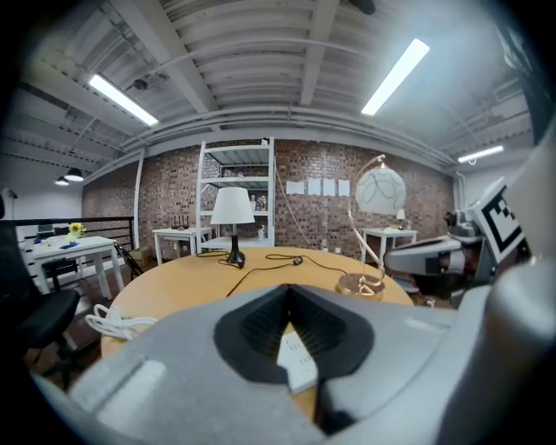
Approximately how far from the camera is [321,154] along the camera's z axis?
6.438ft

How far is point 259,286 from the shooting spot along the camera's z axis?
0.381m

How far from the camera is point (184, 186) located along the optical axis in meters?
1.918

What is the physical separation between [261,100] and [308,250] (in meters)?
2.232

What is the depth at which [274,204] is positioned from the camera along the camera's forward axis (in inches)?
77.34

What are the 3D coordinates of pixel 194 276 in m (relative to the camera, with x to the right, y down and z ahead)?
(-0.317, 0.206, 0.400)

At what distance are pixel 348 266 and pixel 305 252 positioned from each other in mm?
293

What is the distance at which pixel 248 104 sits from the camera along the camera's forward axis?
165.5 cm

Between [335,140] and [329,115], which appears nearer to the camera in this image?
[329,115]

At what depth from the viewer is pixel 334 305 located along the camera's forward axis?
0.211 feet

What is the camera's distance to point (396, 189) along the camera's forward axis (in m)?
0.223

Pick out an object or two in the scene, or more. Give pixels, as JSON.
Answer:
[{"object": "strip", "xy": [301, 360]}]

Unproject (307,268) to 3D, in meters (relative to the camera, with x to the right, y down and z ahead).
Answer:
(0.107, 0.205, 0.525)

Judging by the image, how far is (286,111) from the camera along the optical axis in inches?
62.82

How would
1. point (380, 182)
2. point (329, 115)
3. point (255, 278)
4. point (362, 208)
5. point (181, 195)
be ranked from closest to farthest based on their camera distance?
point (380, 182), point (362, 208), point (255, 278), point (329, 115), point (181, 195)

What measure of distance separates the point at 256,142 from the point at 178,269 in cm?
210.8

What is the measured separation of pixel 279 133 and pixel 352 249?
2292 mm

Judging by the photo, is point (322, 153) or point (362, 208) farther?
point (322, 153)
